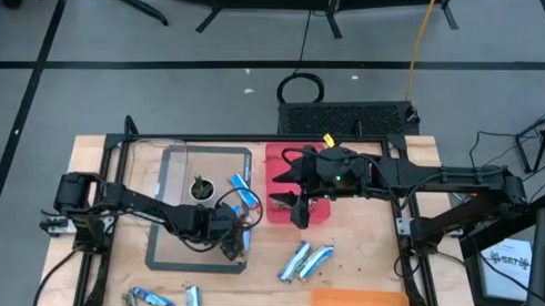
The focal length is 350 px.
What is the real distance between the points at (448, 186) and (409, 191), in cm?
7.1
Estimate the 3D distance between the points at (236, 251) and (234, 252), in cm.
0.7
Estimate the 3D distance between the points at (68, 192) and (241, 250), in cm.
45.3
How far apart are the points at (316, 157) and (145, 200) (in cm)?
38.0
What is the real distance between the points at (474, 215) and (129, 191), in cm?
72.7
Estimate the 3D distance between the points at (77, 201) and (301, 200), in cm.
44.6
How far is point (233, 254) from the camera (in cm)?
95.0
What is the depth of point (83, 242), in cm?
90.2
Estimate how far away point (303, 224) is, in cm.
71.9
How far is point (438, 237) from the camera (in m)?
0.88
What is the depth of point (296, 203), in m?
0.71
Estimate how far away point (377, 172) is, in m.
0.66
